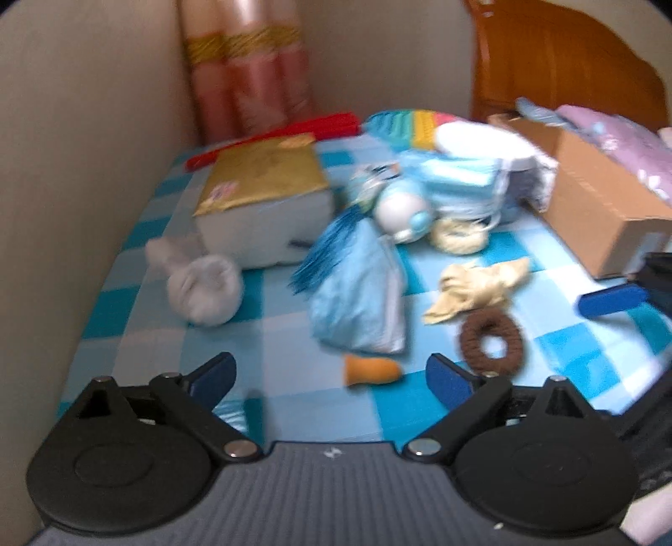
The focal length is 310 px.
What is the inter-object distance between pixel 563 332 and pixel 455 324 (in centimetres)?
8.2

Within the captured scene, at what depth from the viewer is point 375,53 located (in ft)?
3.08

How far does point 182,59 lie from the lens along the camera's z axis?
0.46 metres

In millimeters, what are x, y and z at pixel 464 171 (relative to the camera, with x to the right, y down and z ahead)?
(100, -84, 213)

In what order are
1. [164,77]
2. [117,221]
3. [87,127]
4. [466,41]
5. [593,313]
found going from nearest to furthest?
[593,313], [87,127], [117,221], [164,77], [466,41]

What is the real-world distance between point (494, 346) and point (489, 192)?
11.8 cm

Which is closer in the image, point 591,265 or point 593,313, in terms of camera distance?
point 593,313

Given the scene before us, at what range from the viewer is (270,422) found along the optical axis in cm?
14.8

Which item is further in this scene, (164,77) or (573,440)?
(164,77)

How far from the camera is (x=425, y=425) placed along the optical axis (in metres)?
0.14

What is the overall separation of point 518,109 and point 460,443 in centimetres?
129.8

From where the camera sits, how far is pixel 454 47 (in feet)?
3.01

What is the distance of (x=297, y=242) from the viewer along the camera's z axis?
0.727ft

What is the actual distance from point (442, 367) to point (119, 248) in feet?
1.06

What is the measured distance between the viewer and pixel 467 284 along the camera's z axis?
0.590ft

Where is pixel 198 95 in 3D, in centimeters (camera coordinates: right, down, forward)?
(-28.2, -39.1, 52.4)

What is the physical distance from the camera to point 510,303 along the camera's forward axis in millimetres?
193

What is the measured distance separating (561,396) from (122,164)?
0.42 meters

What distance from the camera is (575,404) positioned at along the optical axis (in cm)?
6.7

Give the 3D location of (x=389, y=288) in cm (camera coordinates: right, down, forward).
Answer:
(3.3, 0.3, 18.1)

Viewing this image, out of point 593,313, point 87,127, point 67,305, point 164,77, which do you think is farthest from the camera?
point 164,77

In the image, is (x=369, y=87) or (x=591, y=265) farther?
(x=369, y=87)

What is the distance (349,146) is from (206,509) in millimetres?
451
